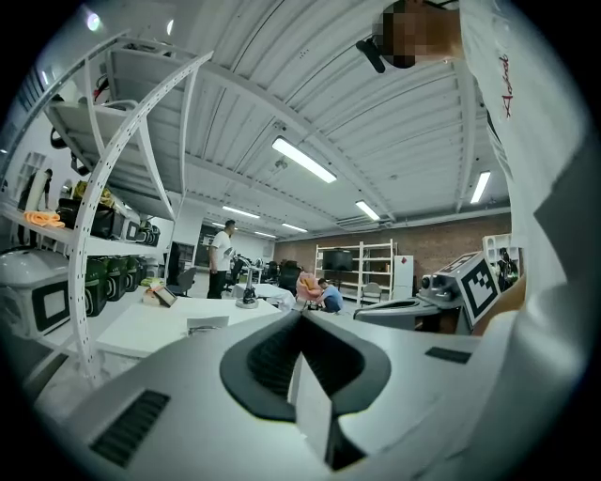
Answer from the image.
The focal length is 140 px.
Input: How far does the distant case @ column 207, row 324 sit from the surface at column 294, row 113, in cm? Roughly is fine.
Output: 216
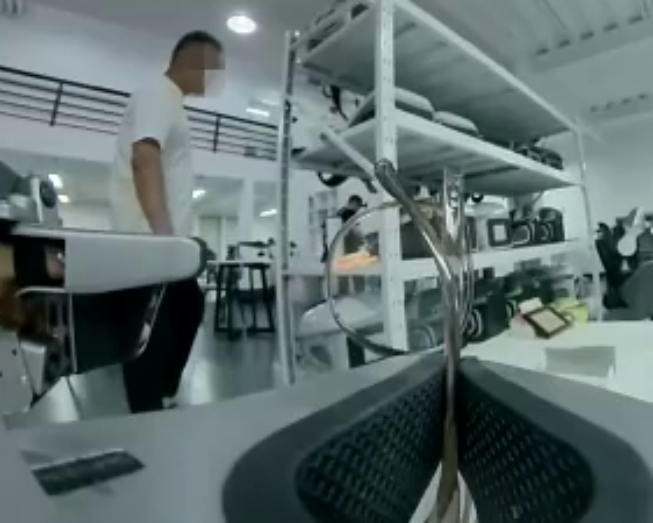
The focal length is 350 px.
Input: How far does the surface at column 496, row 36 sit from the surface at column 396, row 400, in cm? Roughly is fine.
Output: 334
